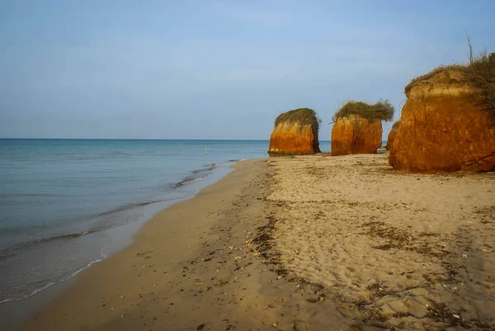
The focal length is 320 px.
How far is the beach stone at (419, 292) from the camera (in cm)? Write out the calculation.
Endpoints: (408, 291), (428, 292)
True size ≈ 24.0 cm
Apparent size = √((428 - 408)² + (292 - 291)²) = 20 px
Depth = focal length × true size / apparent size = 320 × 24.0 / 20 = 384.0 cm
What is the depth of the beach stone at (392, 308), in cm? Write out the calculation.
Endpoints: (381, 308), (407, 306)
True size ≈ 28.5 cm
Apparent size = √((407 - 381)² + (308 - 306)²) = 26 px
Depth = focal length × true size / apparent size = 320 × 28.5 / 26 = 350.8 cm
